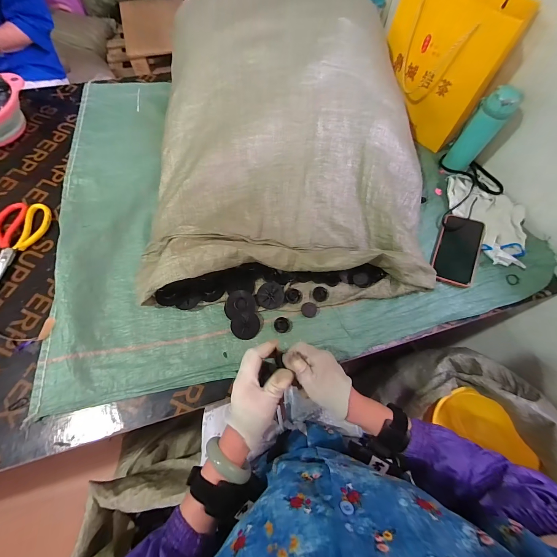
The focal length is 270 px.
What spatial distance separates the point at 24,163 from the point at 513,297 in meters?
1.070

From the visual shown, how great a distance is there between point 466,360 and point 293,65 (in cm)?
67.3

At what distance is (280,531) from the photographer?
9.43 inches

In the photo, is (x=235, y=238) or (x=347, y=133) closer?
(x=235, y=238)

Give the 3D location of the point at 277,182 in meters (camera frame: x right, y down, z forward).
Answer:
(-0.001, -0.185, 0.521)

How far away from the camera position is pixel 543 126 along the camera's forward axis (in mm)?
509

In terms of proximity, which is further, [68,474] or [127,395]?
[68,474]

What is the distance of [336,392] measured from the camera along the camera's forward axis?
360 mm

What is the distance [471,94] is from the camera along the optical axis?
1.823 feet

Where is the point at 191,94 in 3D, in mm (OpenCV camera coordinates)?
(-170, -360, 533)

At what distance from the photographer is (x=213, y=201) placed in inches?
20.43

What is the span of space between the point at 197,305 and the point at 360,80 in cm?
51.5

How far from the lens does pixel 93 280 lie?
0.505 m

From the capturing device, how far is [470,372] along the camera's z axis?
1.885 feet

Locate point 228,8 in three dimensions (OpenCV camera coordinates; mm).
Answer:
(-97, -521, 525)

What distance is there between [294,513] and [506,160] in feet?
2.502

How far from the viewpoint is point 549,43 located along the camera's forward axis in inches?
19.31

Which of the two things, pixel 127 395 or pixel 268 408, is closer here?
pixel 268 408

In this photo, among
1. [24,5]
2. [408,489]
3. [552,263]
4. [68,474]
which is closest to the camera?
[408,489]

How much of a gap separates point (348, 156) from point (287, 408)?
51.1cm

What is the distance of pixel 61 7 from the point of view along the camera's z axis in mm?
1678

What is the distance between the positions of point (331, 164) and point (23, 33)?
101.5 cm

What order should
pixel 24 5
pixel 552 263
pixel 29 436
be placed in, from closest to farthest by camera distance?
pixel 29 436
pixel 552 263
pixel 24 5
